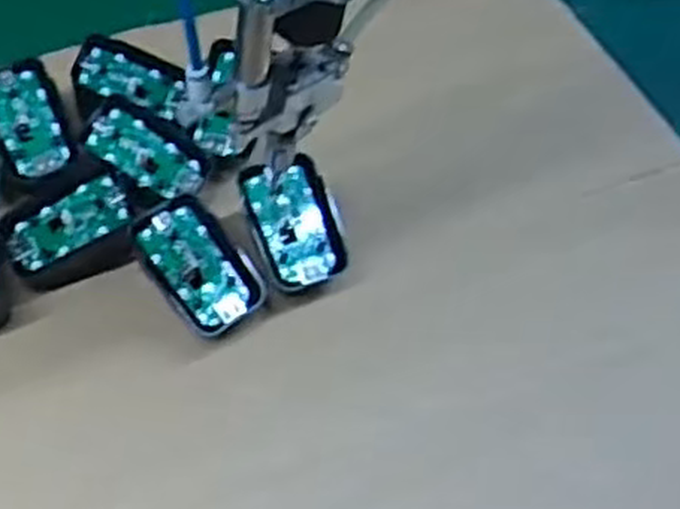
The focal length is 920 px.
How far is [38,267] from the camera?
45.5 centimetres

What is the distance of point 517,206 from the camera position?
533mm

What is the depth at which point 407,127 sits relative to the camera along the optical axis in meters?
0.552

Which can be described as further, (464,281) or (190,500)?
(464,281)

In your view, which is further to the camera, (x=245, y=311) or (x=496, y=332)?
(x=496, y=332)

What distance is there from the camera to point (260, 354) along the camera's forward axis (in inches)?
18.36

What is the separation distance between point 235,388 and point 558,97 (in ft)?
0.850

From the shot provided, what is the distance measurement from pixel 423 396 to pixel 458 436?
0.026m

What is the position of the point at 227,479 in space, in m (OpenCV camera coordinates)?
(-0.053, 0.108, 0.436)

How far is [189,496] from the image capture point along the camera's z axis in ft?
1.403

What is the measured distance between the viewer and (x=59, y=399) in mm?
441

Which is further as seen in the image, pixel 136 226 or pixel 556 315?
pixel 556 315

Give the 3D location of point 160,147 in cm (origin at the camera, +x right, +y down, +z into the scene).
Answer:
(-9.8, -5.9, 49.8)

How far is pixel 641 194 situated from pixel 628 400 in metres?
0.123

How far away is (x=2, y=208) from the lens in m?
0.469

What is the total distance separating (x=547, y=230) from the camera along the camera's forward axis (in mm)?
528

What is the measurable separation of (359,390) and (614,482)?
0.415 ft

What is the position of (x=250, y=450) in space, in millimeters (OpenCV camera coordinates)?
(-44, 95, 446)

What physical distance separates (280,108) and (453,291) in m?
0.178

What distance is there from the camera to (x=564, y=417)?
478 millimetres

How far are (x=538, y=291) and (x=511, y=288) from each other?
0.046 ft
